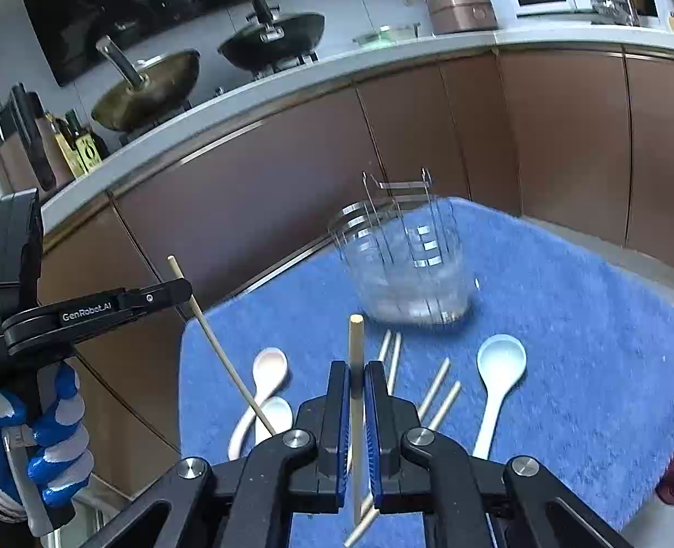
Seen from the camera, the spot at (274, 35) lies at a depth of twenty-eight inches.
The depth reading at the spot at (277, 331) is nineteen inches.
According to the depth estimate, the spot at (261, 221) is twenty-seven inches from the camera.
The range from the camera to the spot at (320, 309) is twenty inches.
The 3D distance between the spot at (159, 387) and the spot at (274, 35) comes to thirty-six inches.
